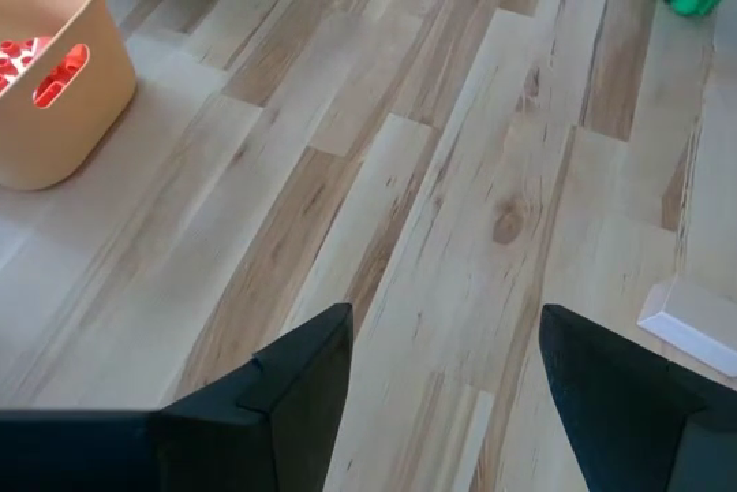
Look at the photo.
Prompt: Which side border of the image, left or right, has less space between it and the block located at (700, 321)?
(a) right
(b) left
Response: a

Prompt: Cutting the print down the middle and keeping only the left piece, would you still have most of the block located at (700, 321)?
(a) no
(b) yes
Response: a

